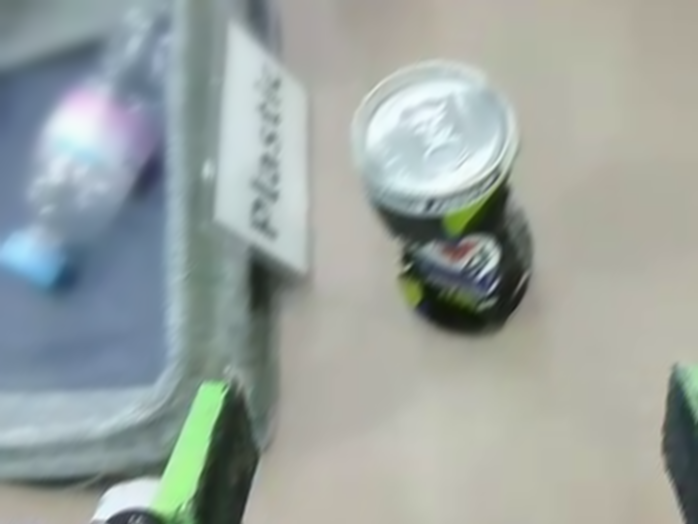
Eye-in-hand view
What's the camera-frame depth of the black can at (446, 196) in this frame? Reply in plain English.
From the lens, the black can at (446, 196) is about 23.8 cm away.

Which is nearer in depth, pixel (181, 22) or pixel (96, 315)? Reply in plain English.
Comparing pixel (181, 22) with pixel (96, 315), the nearer to the camera is pixel (181, 22).

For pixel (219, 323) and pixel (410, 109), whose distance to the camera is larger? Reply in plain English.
Between pixel (219, 323) and pixel (410, 109), the one lying at greater depth is pixel (219, 323).

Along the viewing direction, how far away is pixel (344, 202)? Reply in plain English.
The camera sees pixel (344, 202) at a depth of 38.8 cm.

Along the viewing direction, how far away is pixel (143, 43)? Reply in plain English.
From the viewpoint of this photo, pixel (143, 43) is 38.5 cm away.

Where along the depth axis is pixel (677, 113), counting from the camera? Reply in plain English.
Pixel (677, 113) appears at a camera distance of 37.3 cm.

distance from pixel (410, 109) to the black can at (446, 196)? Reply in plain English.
The 3D distance between pixel (410, 109) and the black can at (446, 196) comes to 3.6 cm.

